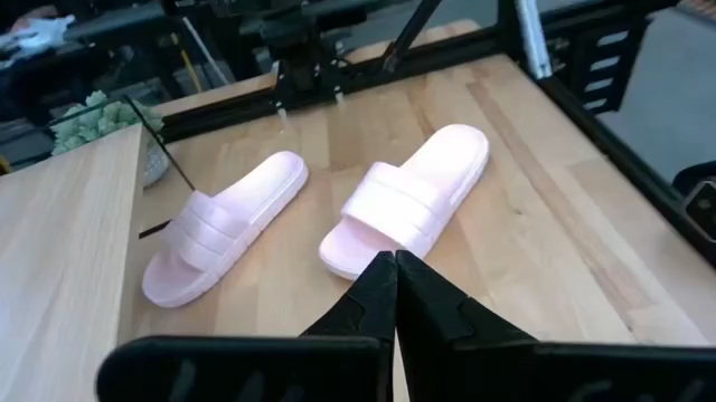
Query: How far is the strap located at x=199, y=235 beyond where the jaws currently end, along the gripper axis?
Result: 27.2 cm
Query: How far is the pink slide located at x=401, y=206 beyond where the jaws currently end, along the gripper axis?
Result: 24.6 cm
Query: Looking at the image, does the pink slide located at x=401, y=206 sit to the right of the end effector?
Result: Yes
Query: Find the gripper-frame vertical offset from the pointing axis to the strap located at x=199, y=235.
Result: 11.4 cm down
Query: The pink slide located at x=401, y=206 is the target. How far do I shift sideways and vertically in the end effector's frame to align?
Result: 2.9 cm to the right and 7.0 cm down
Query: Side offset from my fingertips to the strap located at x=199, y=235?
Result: 19.2 cm to the left
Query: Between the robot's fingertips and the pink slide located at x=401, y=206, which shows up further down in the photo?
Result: The robot's fingertips
